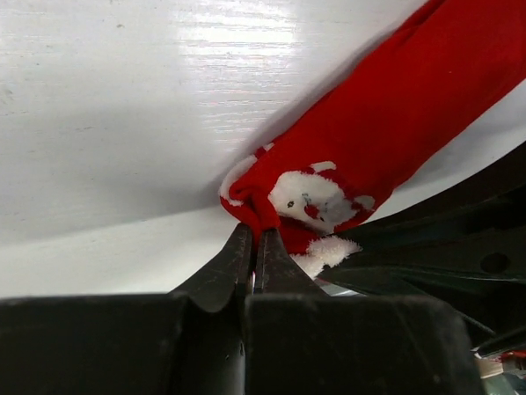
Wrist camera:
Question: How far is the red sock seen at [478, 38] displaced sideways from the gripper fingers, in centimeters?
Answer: 9.3 right

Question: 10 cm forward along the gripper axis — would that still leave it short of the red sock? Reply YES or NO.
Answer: NO

